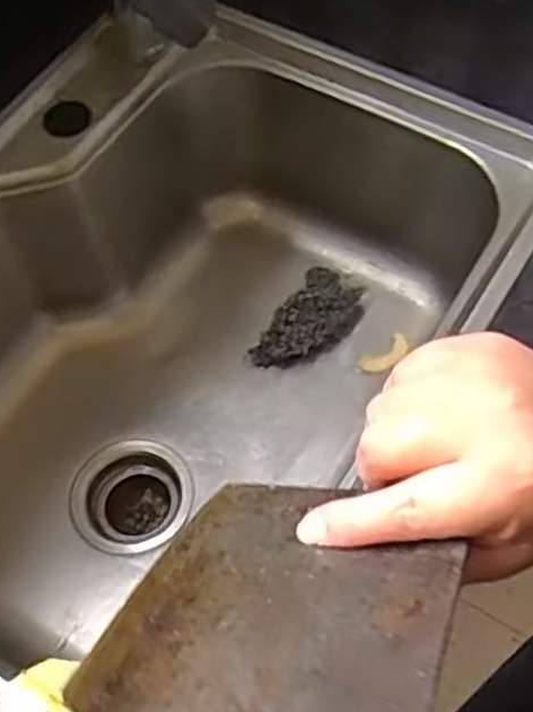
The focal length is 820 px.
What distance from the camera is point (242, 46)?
75.4cm

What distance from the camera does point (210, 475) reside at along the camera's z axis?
28.92 inches

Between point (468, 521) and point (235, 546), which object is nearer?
point (468, 521)

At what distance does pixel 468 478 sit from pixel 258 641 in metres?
0.086

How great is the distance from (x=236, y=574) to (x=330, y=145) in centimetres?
56.0

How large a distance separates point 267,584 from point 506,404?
0.100 metres

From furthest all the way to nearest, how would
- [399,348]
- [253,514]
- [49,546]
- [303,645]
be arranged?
[399,348], [49,546], [253,514], [303,645]

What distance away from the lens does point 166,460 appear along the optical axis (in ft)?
2.460

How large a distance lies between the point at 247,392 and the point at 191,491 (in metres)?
0.109

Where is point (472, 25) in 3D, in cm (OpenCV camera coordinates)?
(19.2, -30.4, 80.2)

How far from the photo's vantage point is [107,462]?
74.7 centimetres

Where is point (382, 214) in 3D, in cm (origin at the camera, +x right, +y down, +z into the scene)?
(10.9, -13.2, 79.4)

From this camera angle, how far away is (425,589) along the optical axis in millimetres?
254

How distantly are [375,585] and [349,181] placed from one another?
1.906 feet

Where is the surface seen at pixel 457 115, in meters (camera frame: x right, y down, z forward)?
(0.153, -0.190, 0.682)

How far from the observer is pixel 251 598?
0.882ft

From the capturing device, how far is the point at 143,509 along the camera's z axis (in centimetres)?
77.7

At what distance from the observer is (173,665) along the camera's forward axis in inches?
9.77

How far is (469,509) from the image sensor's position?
26.3 centimetres

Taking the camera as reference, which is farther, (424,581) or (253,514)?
(253,514)

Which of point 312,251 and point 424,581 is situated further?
point 312,251

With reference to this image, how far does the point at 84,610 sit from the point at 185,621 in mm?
435

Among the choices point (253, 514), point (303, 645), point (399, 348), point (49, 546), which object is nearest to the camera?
point (303, 645)
